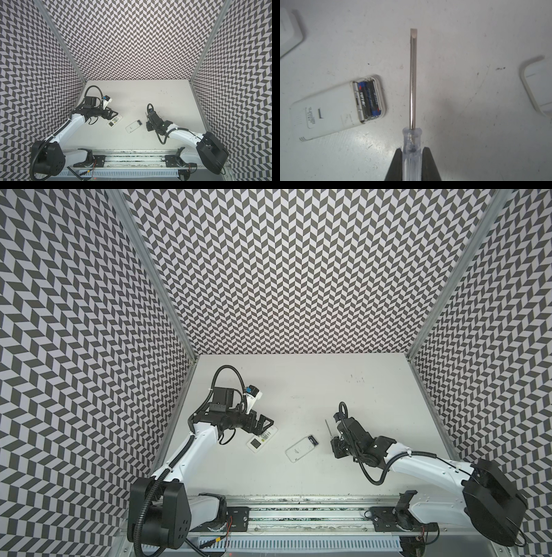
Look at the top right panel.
Which of these is closer to the viewer: the remote control located at (329, 112) or the small white curved plastic cover located at (542, 89)?
Answer: the small white curved plastic cover
What would you say the width of the remote control located at (329, 112) is? Round it.
Answer: about 6 centimeters
What is the longest dimension of the remote control located at (329, 112)? Round it.
Answer: about 13 centimeters
